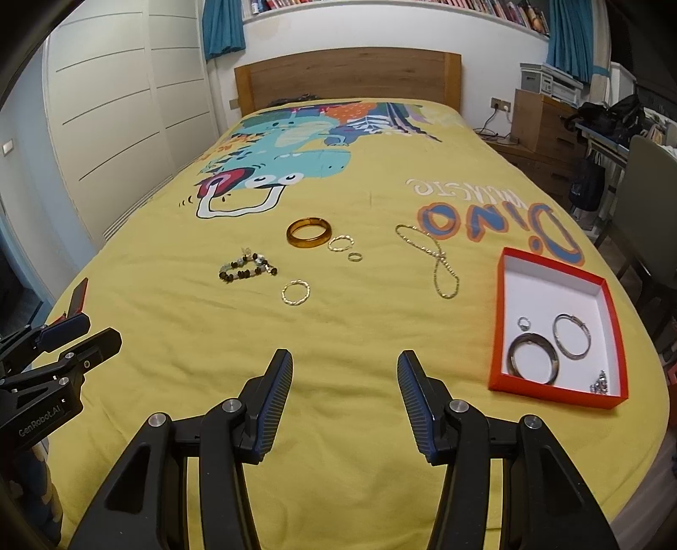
Where along the depth axis is the yellow bedspread at 169,339, counting from the camera? (in millimetres)
Answer: 308 millimeters.
Is the camera closer to point 426,471 than to point 389,384? Reply YES or NO.
Answer: YES.
What's the straight distance from point 338,163 over to the yellow bedspread at 169,339? (in millimetres)
Answer: 605 millimeters.
how much deeper in the frame is point 332,89 than point 237,252
(in millimetres)
Answer: 971 millimeters.
Which object, point 524,166 or point 486,164, has more distance to the camera?
Answer: Point 524,166.
What is the Euclidean distance between point 486,164 and point 332,89? (in millimetres)
Answer: 1285 millimeters.
